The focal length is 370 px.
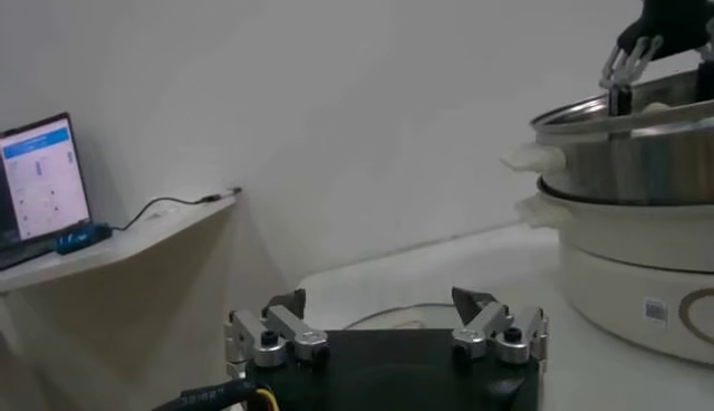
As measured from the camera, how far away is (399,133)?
0.716m

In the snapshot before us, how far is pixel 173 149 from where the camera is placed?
0.769 metres

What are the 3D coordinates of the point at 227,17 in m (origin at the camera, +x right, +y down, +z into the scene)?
(-0.255, -0.365, 0.695)

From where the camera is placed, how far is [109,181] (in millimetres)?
803

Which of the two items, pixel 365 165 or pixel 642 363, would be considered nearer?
pixel 642 363

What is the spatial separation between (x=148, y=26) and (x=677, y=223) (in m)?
0.873

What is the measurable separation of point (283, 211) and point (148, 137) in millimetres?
325

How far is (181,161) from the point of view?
773 mm

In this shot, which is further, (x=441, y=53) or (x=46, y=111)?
(x=46, y=111)

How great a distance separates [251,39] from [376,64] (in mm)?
246

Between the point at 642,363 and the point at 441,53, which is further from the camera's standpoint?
the point at 441,53

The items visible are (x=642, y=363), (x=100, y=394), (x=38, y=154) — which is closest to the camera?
(x=642, y=363)

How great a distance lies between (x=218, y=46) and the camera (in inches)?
27.94

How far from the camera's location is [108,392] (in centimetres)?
93.3

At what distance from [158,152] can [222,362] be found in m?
0.509

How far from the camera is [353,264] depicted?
31.28 inches

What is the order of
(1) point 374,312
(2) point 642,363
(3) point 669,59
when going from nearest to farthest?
(2) point 642,363, (1) point 374,312, (3) point 669,59

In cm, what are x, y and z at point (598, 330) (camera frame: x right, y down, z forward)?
(24.9, 12.6, 37.9)

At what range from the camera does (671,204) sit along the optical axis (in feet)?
0.882

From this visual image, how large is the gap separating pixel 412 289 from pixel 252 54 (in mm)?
532

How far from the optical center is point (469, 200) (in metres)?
0.737

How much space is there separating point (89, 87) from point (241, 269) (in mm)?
494

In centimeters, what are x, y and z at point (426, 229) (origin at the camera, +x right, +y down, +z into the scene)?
(13.7, 4.2, 75.9)
